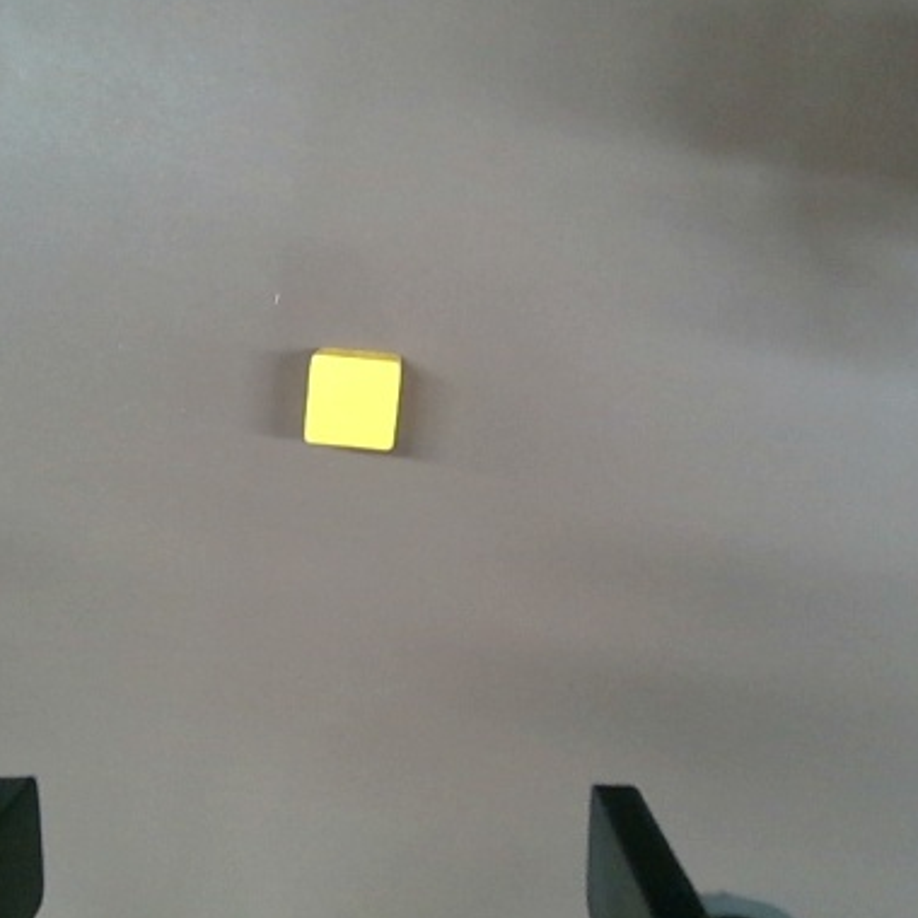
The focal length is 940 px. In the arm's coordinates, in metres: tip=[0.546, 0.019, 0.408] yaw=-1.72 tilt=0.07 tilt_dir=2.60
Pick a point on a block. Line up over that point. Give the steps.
Block: pixel (356, 385)
Where the gripper would land: (378, 446)
Offset right in the picture ≈ -0.010 m
Offset up in the picture ≈ 0.042 m
Picture right, in the arm's axes = (cos(yaw), sin(yaw)) = (cos(-1.72), sin(-1.72)) = (-0.149, -0.989)
Picture up, in the arm's axes = (-sin(yaw), cos(yaw)) = (0.989, -0.149)
Move = offset right · picture right + offset up · picture up = -0.010 · (-0.149, -0.989) + 0.042 · (0.989, -0.149) = (0.043, 0.004) m
Goal = tip + move = (0.546, 0.019) + (0.043, 0.004) = (0.589, 0.023) m
Distance to move = √(0.043² + 0.004²) = 0.043 m
Already lined up (within 0.02 m)? 0.043 ≥ 0.02, so no
